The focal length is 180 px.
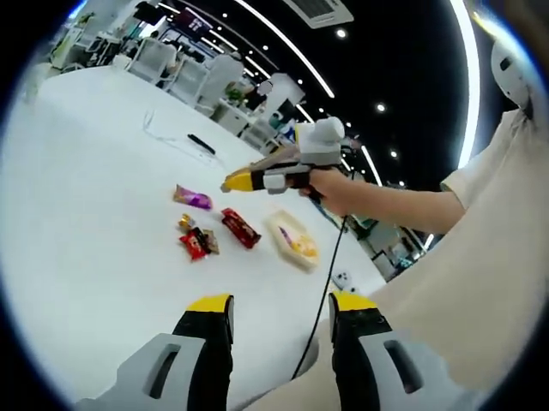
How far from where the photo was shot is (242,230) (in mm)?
363

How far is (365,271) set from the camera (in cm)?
104.1

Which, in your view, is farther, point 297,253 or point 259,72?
point 259,72

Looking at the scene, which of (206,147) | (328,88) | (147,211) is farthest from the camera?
(328,88)

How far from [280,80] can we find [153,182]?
19.673ft

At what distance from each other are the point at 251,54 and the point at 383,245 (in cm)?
741.8

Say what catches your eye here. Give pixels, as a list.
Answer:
- container [294,239]

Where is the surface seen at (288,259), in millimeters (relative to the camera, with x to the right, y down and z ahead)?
(27, 130, 456)

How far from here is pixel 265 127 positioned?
2927mm

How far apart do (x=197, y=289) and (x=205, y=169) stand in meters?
0.354

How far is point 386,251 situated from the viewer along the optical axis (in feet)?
15.247

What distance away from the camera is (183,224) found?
260 millimetres

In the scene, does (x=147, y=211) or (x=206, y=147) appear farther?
(x=206, y=147)

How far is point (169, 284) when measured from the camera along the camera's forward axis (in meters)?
0.183

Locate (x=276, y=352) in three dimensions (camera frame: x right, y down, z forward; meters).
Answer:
(-0.002, 0.216, 0.213)

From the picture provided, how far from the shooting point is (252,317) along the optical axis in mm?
241

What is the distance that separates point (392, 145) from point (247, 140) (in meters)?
3.715

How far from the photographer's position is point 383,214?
26.6 centimetres
